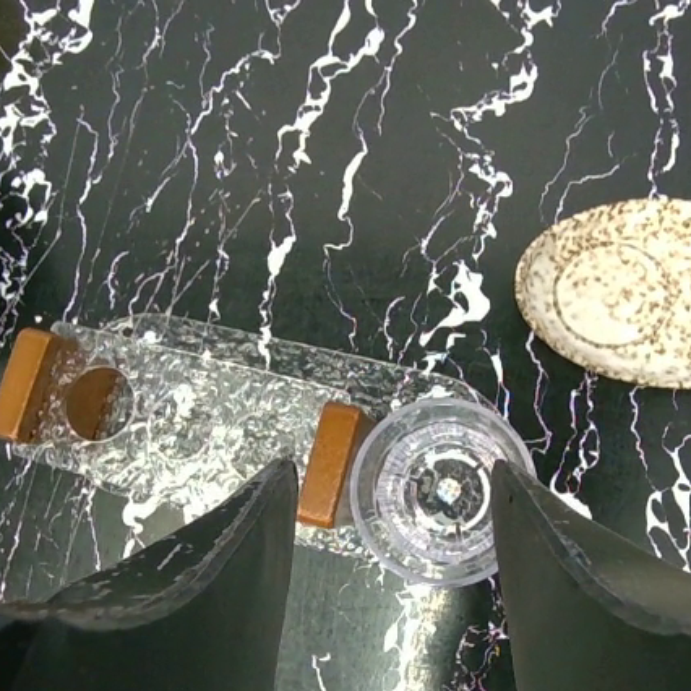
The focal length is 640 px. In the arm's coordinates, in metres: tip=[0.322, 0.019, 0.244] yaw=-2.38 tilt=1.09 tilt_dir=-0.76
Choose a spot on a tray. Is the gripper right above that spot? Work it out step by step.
Tray: pixel (670, 292)
Going straight down, the gripper lands at: (445, 513)
Offset right in the picture ≈ 0.136 m
Offset up in the picture ≈ 0.126 m
Picture right, in the arm's axes = (cos(yaw), sin(yaw)) = (cos(-2.38), sin(-2.38)) = (-0.724, -0.690)
Picture up, in the arm's axes = (-sin(yaw), cos(yaw)) = (0.690, -0.724)
Move = offset right · picture right + offset up · picture up = 0.136 · (-0.724, -0.690) + 0.126 · (0.690, -0.724) = (-0.012, -0.185) m
Target = tip + move = (0.322, 0.019) + (-0.012, -0.185) = (0.310, -0.166) m
Length of the move = √((-0.012)² + (-0.185)²) = 0.185 m
Lined up (within 0.02 m)? 0.185 ≥ 0.02, so no
